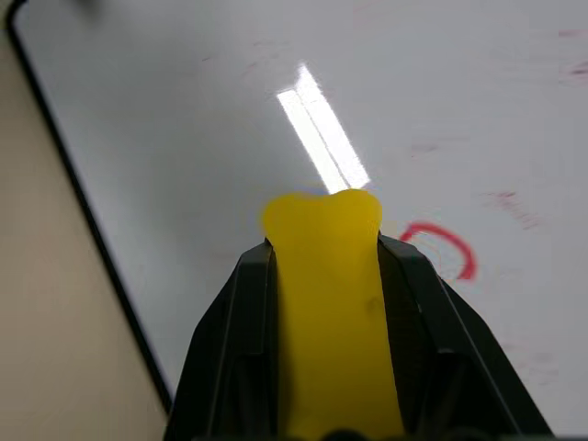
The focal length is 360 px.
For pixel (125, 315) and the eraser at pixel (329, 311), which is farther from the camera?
pixel (125, 315)
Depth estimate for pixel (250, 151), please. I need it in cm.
13
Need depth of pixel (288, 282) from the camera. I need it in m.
0.09
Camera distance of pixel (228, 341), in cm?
6
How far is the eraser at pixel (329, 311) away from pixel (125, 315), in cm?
8
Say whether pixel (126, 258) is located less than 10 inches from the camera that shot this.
Yes.
